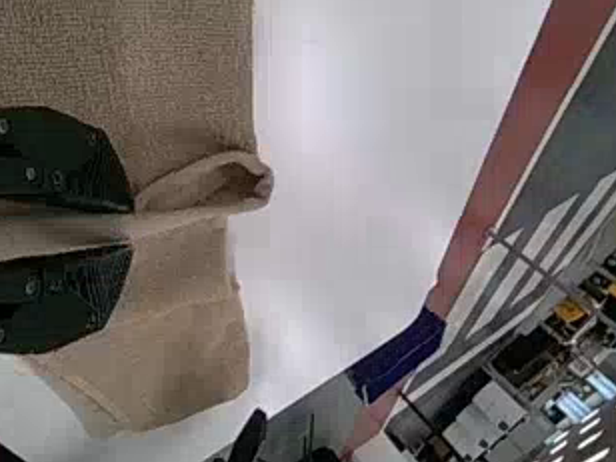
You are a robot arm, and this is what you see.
Comparing the spot at pixel (429, 313) and the spot at pixel (421, 207), the smaller distance from the camera belongs to the spot at pixel (421, 207).
Looking through the camera, the spot at pixel (543, 191) is about 353.3 cm away.
The spot at pixel (455, 93) lies at roughly 42.5 cm from the camera.
A string stretched from the spot at pixel (543, 191) to the spot at pixel (429, 313) would measure 195.8 cm.
Of the spot at pixel (259, 121) and the spot at pixel (577, 219), nearest the camera position is the spot at pixel (259, 121).
Along the camera's viewing axis, the spot at pixel (61, 223) is 21.7 cm out.
The spot at pixel (577, 219) and the spot at pixel (421, 207) are 498.7 cm apart.
The spot at pixel (259, 121) lies at a distance from the spot at pixel (61, 223) of about 14.5 cm.
